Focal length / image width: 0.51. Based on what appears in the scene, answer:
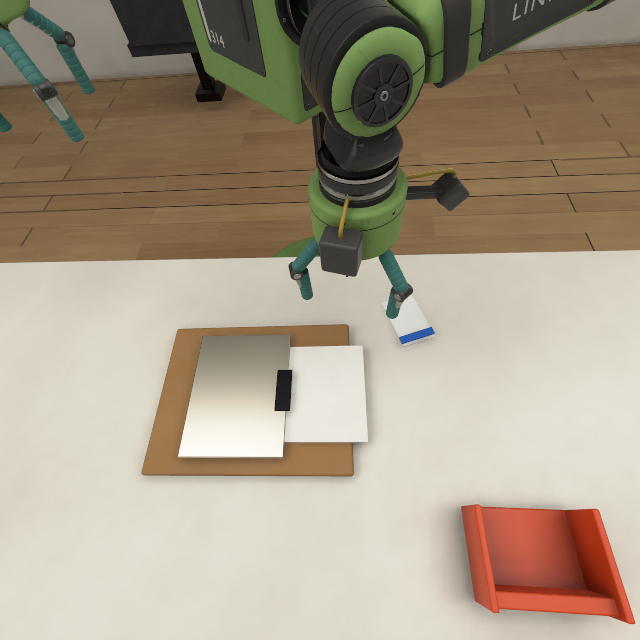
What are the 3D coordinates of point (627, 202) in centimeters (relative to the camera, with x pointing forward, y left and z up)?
(161.6, -145.1, 55.5)

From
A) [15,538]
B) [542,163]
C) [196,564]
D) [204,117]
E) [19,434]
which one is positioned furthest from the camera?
[204,117]

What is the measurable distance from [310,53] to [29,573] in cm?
61.1

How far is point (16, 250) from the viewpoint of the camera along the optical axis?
1769mm

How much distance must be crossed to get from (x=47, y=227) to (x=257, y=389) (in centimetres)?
202.0

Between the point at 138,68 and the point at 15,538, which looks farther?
the point at 138,68

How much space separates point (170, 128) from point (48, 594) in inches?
98.83

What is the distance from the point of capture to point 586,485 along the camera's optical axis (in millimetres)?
413

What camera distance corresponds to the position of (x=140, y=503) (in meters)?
0.440

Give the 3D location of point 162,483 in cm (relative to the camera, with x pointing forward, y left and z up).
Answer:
(45.0, 20.7, -21.5)

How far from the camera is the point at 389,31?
0.176 meters

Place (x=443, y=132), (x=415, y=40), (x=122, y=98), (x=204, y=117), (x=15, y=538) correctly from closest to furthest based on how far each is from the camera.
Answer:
(x=415, y=40) → (x=15, y=538) → (x=443, y=132) → (x=204, y=117) → (x=122, y=98)

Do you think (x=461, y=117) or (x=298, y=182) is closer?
(x=298, y=182)

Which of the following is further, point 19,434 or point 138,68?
point 138,68

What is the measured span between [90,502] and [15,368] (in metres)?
0.275

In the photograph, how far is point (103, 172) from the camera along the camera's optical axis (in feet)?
6.735

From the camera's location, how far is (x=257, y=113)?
225.1 cm

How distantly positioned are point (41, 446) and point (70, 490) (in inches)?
3.40

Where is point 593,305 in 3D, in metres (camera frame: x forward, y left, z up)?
(0.533, -0.426, 0.023)

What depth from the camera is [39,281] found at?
0.647 meters

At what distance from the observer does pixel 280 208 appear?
1.777m

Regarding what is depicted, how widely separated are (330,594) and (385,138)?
0.452m

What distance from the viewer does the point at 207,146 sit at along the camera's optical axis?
2.106 m
